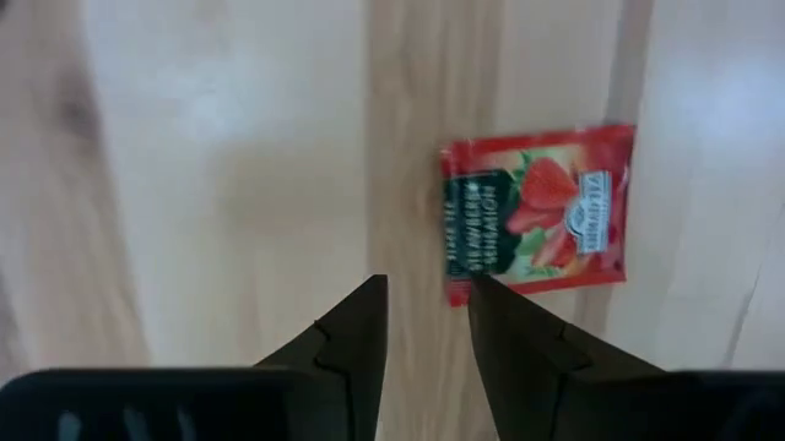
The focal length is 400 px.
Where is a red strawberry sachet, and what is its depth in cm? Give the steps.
Position in the image: (535, 188)
Edge pixels: (446, 224), (626, 206)
Size in pixels = √((626 − 446)² + (224 − 206)²) = 181 px
Real size ≈ 7.4 cm
Distance from the camera = focal length × real size ÷ size in pixels = 400 × 7.4 ÷ 181 = 16.4 cm
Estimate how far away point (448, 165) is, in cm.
14.6
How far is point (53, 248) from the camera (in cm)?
13.9
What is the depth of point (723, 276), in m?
0.179
